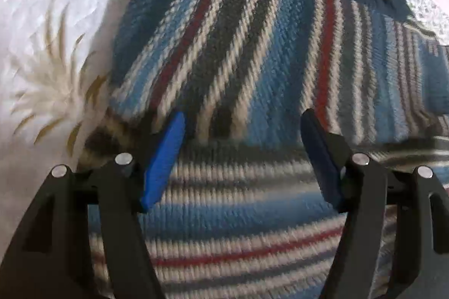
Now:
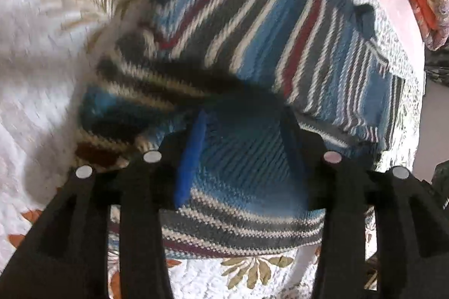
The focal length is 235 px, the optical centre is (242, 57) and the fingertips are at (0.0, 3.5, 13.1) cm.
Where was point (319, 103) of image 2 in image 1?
[371, 125]
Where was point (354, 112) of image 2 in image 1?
[417, 113]
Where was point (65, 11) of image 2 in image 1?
[36, 117]
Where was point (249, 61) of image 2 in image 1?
[261, 109]
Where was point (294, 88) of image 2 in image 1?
[332, 122]
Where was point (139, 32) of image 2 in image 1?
[106, 123]
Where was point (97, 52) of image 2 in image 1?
[76, 155]
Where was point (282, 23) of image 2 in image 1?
[292, 43]
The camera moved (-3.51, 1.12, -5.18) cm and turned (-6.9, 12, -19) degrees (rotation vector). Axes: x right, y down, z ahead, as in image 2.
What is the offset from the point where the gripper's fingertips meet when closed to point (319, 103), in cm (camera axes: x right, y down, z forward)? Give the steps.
In image 1: (371, 125)
Lens distortion: too large to triangulate
Estimated depth ≈ 25.2 cm
Right of the camera ≈ 8.7 cm
Down from the camera ≈ 5.2 cm
Offset = (right, down, depth) - fingertips = (8.7, 5.2, 25.2) - (0.0, 3.5, 13.1) = (8.7, 1.7, 12.1) cm
Would closing now pinch that exact spot? no
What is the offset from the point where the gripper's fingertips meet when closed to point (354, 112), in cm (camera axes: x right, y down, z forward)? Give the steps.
In image 1: (417, 113)
Lens distortion: too large to triangulate
Estimated depth ≈ 30.6 cm
Right of the camera ≈ 16.2 cm
Down from the camera ≈ 8.0 cm
Offset = (right, down, depth) - fingertips = (16.2, 8.0, 30.6) - (0.0, 3.5, 13.1) = (16.2, 4.5, 17.5) cm
Would closing now pinch that exact spot? no
